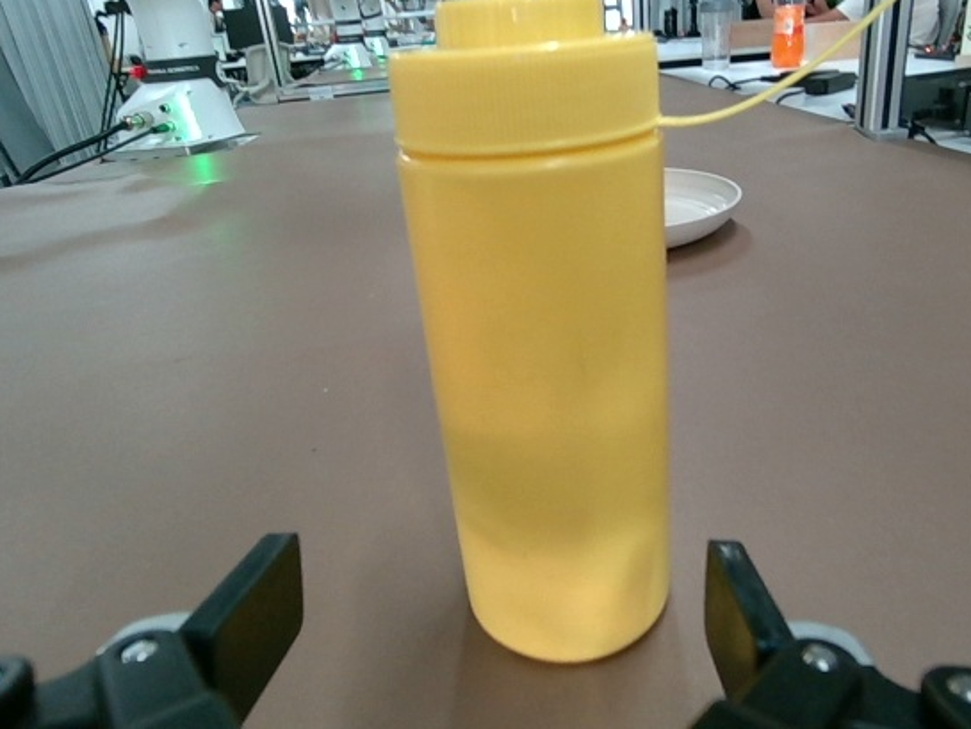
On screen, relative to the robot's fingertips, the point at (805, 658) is lower.
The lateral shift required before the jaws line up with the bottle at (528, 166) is 5 millimetres to the right.
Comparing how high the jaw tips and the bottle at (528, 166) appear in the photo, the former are lower.
